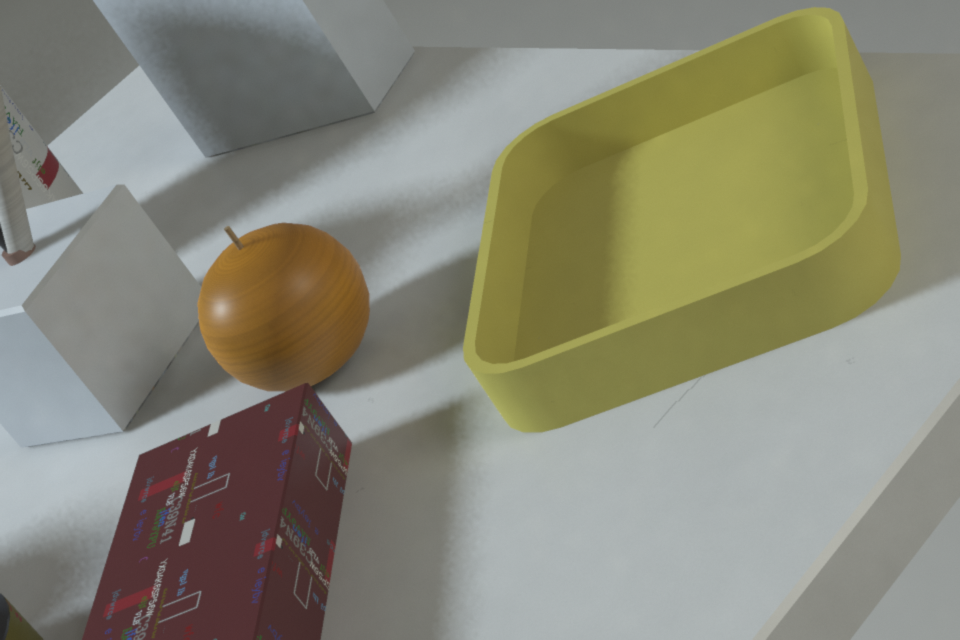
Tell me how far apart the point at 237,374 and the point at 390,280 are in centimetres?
8.8

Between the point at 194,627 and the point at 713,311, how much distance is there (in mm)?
192

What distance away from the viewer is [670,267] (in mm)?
665

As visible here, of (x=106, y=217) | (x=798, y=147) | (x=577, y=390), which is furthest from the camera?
(x=106, y=217)

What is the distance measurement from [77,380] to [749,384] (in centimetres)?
31.1

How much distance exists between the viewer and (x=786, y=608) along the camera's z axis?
50.9 centimetres

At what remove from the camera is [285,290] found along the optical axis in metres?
0.699

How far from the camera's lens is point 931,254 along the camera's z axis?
0.597m

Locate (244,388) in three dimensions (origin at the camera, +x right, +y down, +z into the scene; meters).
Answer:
(-0.097, 0.028, 0.765)

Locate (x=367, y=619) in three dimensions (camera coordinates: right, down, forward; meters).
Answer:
(-0.036, 0.097, 0.600)

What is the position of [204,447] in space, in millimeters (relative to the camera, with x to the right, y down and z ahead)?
(-100, 46, 673)

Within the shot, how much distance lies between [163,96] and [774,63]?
0.370 meters

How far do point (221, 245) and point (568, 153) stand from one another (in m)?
0.212

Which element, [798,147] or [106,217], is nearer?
[798,147]

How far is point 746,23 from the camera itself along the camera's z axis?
2.323 meters

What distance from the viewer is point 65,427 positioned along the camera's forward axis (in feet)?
2.629

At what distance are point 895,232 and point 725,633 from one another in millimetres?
168

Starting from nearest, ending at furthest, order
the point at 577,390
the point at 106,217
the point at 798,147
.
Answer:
1. the point at 577,390
2. the point at 798,147
3. the point at 106,217

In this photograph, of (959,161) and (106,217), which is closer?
(959,161)

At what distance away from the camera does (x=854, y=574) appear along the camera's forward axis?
0.524 metres

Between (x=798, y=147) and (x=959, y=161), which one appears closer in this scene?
(x=959, y=161)

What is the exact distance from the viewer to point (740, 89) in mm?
729

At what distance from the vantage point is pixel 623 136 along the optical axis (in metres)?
0.747
